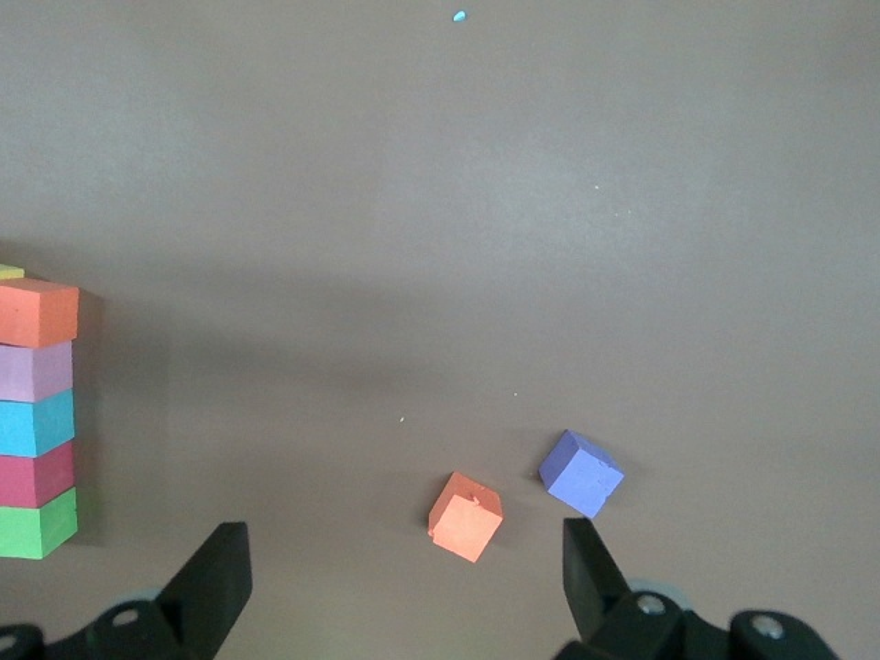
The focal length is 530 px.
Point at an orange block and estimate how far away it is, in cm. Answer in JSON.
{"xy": [465, 516], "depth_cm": 56.3}
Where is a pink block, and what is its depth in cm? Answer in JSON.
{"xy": [35, 374], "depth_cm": 54.5}
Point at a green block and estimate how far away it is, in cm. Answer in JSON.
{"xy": [32, 532], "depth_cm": 57.5}
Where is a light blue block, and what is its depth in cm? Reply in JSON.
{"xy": [37, 426], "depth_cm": 55.8}
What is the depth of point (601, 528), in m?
0.62
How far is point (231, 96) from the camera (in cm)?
54.6
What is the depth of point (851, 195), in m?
0.55
